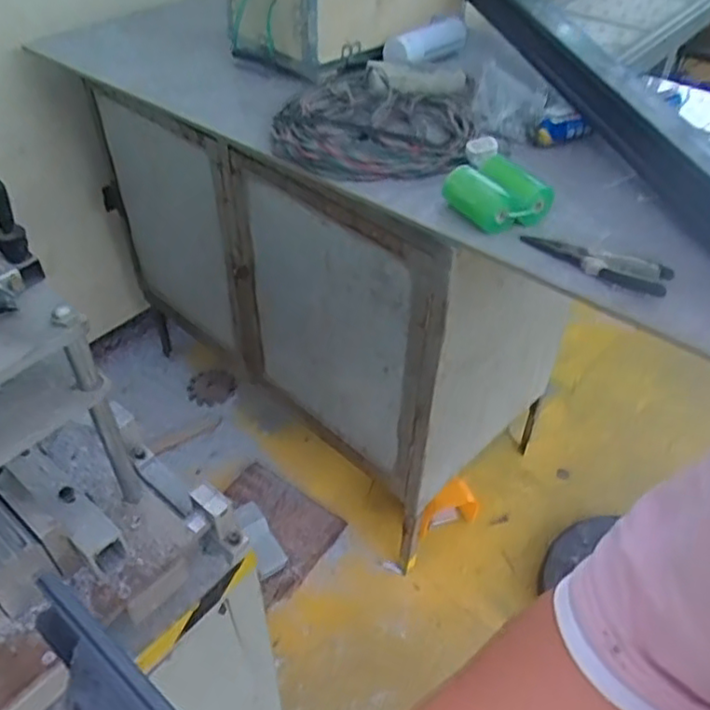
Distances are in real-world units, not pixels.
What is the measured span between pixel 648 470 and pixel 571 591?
168.7 cm

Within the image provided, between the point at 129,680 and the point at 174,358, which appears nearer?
the point at 129,680

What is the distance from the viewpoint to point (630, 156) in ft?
3.328

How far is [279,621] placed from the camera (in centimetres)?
148.4

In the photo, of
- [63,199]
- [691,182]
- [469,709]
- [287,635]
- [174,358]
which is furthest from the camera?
[174,358]

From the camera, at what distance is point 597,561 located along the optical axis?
0.386 meters

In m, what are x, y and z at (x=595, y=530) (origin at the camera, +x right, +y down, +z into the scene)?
(0.597, 0.435, 1.639)

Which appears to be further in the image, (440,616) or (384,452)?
(440,616)

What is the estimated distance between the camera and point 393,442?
130.6 cm

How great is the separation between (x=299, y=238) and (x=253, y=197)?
0.118 m

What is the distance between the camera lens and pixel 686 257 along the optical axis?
832mm

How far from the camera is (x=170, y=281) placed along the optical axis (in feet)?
5.584

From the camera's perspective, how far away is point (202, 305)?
1.660m

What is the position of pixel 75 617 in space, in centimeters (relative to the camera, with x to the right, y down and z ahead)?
(-21.4, 20.1, 50.6)

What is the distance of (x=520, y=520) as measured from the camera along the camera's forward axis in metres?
1.714

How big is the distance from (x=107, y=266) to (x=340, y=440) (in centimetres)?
84.0

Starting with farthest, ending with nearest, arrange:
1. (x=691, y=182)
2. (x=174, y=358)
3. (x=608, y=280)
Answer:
(x=174, y=358), (x=691, y=182), (x=608, y=280)

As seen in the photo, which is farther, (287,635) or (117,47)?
(287,635)

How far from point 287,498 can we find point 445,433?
19.25 inches

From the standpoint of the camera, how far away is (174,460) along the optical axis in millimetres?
1795

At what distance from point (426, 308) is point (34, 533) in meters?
0.620

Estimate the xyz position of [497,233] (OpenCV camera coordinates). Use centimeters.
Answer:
(19.6, -16.7, 91.0)

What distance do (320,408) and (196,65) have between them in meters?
0.736
